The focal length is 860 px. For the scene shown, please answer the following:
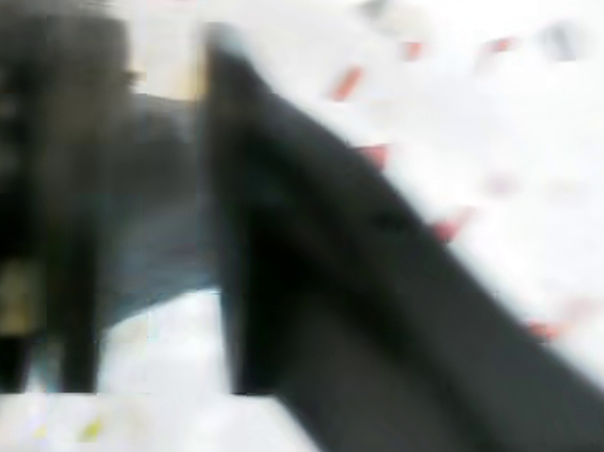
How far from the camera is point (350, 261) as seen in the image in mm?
78

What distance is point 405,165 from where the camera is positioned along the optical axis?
203 millimetres

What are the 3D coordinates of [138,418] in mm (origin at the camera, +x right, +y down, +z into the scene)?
(-39, 45, 200)

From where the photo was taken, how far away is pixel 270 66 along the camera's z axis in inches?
7.54

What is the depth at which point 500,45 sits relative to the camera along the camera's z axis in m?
0.202

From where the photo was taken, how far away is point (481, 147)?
0.679 feet

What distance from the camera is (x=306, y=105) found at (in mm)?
196

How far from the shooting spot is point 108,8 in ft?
0.587

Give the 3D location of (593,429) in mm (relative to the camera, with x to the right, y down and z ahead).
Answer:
(19, 14, 64)

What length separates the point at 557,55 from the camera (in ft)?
0.675

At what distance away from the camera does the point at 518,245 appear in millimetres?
214

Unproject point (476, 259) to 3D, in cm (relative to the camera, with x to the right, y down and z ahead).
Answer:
(3.9, 0.7, 21.2)
